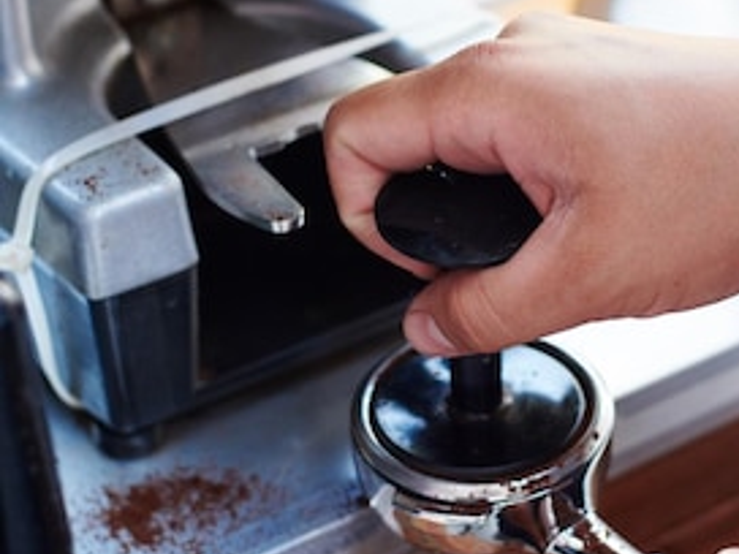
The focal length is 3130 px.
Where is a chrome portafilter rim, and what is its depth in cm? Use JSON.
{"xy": [487, 446], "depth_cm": 84.5}
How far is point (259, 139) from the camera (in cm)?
87.8
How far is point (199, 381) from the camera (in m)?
0.89
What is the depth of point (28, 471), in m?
0.80
